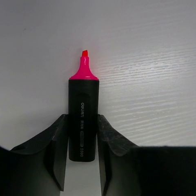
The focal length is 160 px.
> What's the grasp width for the pink highlighter at (83, 94)?
A: 85 mm
B: 48 mm
C: 27 mm
C
> Along its longest axis, how long is the pink highlighter at (83, 94)?
A: 50 mm
B: 98 mm
B
> Estimate the camera's range to the pink highlighter at (83, 94).
A: 236 mm
B: 138 mm
C: 81 mm
B
